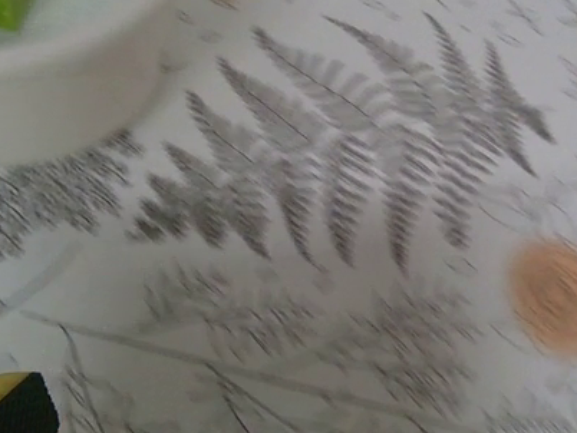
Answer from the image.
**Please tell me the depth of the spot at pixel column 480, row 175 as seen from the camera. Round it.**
around 20 cm

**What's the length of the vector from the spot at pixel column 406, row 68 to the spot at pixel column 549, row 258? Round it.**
around 9 cm

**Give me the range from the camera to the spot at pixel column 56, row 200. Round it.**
around 16 cm

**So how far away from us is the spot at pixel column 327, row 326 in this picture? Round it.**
around 16 cm

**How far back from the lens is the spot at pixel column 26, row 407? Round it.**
around 9 cm

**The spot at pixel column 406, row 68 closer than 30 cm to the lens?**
yes

